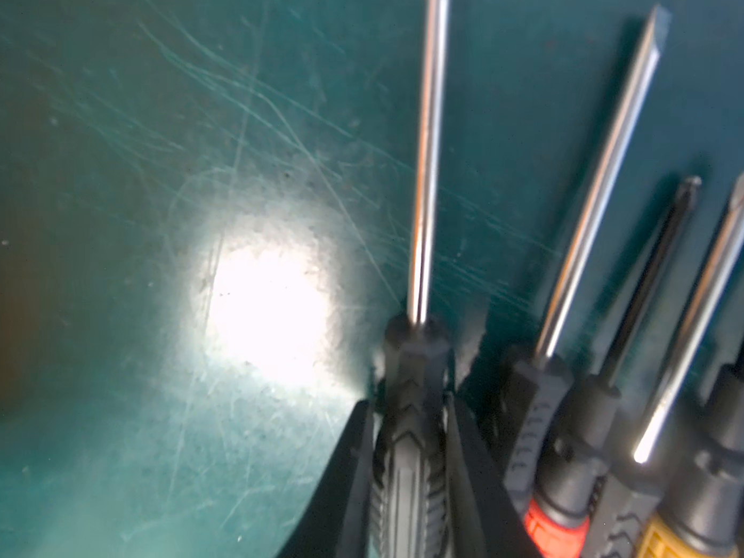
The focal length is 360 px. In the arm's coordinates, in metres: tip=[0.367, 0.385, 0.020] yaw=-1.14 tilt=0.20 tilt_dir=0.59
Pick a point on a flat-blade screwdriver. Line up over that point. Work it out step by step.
Flat-blade screwdriver: pixel (537, 377)
Spot straight below the gripper: (396, 437)
Offset right in the picture ≈ 0.032 m
Offset up in the picture ≈ 0.023 m
Picture right, in the arm's axes = (cos(yaw), sin(yaw)) = (cos(-1.14), sin(-1.14)) = (0.418, -0.909)
Picture up, in the arm's axes = (-sin(yaw), cos(yaw)) = (0.909, 0.418)
Move = offset right × picture right + offset up × picture up = 0.032 × (0.418, -0.909) + 0.023 × (0.909, 0.418) = (0.034, -0.019) m
New position = tip + move = (0.367, 0.385) + (0.034, -0.019) = (0.401, 0.366) m
Distance to move = √(0.034² + (-0.019)²) = 0.039 m
Lined up already (within 0.02 m)? 0.039 ≥ 0.02, so no
